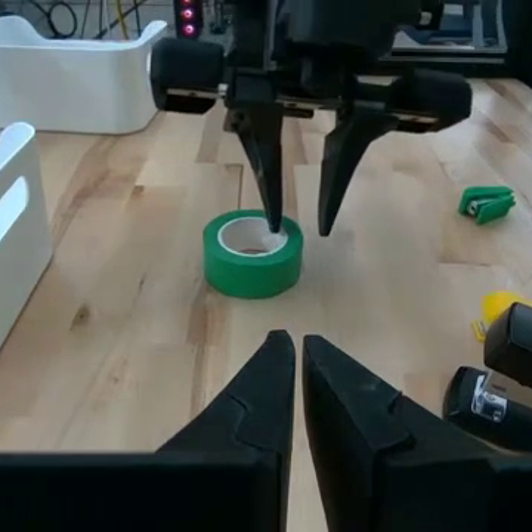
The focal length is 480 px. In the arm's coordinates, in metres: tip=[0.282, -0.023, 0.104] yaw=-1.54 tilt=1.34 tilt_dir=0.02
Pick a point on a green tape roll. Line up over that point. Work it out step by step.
Green tape roll: at (238, 234)
Where the gripper would land: below the picture
Gap right in the picture ≈ -0.017 m
Gap up in the picture ≈ 0.189 m
Picture right, in the arm's axes = (cos(yaw), sin(yaw)) = (cos(-1.54), sin(-1.54)) = (0.031, -1.000)
Picture up, in the arm's axes = (-sin(yaw), cos(yaw)) = (1.000, 0.031)
Move = gap right × picture right + gap up × picture up = -0.017 × (0.031, -1.000) + 0.189 × (1.000, 0.031) = (0.188, 0.023) m
New position = tip + move = (0.282, -0.023) + (0.188, 0.023) = (0.470, 0.000) m
Distance to move = √(0.188² + 0.023²) = 0.189 m
Already lined up (within 0.02 m)? 0.189 ≥ 0.02, so no
